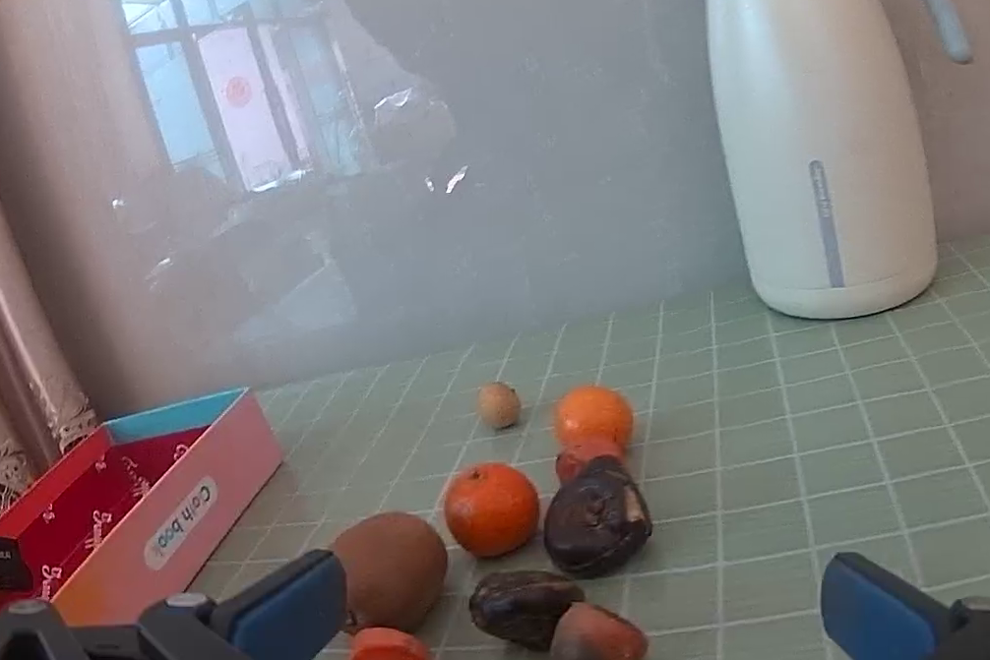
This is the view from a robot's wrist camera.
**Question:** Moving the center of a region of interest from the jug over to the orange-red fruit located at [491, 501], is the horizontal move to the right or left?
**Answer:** Left

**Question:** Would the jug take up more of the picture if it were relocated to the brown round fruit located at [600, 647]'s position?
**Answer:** Yes

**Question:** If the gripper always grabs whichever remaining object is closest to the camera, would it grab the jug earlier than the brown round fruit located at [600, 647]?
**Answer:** No

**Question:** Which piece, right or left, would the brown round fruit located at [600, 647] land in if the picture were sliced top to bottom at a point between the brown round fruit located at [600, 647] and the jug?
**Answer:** Left

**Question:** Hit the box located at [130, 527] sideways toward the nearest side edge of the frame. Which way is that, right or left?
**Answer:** Left

